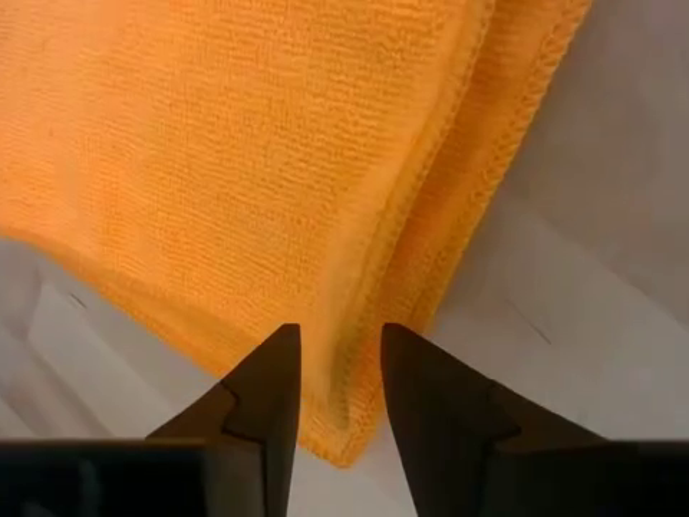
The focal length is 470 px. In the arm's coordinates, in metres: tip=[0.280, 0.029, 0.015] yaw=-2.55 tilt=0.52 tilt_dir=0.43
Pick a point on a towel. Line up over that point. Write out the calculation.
Towel: pixel (244, 151)
Going straight down, the gripper lands at: (370, 320)
Gap right in the picture ~ -0.039 m
Gap up in the picture ~ 0.042 m
Picture right, in the arm's axes = (cos(yaw), sin(yaw)) = (cos(-2.55), sin(-2.55)) = (-0.830, -0.558)
Picture up, in the arm's axes = (-sin(yaw), cos(yaw)) = (0.558, -0.830)
Move = gap right * picture right + gap up * picture up = -0.039 * (-0.830, -0.558) + 0.042 * (0.558, -0.830) = (0.056, -0.013) m
New position = tip + move = (0.280, 0.029) + (0.056, -0.013) = (0.336, 0.016) m
Length of the move = sqrt(0.056**2 + (-0.013)**2) = 0.057 m
Lined up before the move (within 0.02 m)? 0.057 >= 0.02, so no
